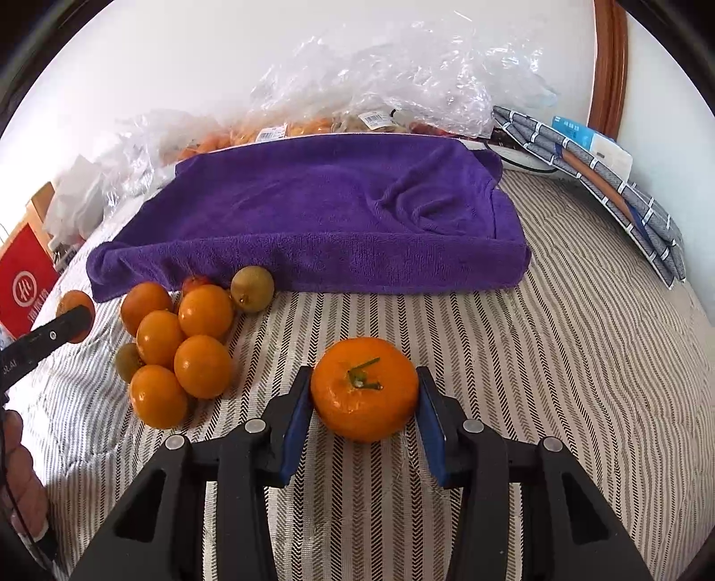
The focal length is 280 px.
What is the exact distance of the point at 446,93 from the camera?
278 millimetres

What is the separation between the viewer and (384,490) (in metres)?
0.09

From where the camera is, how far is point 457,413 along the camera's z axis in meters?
0.08

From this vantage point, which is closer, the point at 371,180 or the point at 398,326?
the point at 398,326

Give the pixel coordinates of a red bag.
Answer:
[23, 282]

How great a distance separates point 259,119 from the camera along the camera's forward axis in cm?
35.9

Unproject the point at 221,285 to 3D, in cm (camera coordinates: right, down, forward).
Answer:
(-9.2, -1.2, 16.4)

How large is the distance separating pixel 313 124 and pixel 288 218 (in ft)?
0.74

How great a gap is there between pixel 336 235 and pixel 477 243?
7.5 cm

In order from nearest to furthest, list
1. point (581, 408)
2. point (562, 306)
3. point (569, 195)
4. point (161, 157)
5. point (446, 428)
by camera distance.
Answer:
point (446, 428), point (581, 408), point (562, 306), point (569, 195), point (161, 157)

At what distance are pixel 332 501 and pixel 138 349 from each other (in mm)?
133

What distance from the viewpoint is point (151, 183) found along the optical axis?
28.6cm

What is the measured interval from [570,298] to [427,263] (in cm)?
11.4

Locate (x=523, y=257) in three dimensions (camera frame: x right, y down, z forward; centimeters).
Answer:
(9.4, -2.7, 14.1)

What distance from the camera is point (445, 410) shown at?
8.2 centimetres

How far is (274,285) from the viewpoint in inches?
6.18

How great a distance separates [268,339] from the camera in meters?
0.15

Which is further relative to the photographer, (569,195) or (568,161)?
(569,195)
